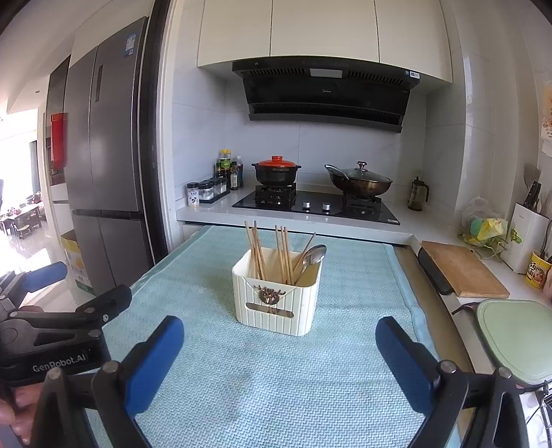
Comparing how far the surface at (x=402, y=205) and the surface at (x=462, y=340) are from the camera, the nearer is the surface at (x=462, y=340).
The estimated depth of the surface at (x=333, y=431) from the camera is 232 millimetres.
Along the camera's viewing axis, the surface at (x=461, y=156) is 756 millimetres out.
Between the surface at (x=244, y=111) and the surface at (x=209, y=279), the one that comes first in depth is the surface at (x=209, y=279).
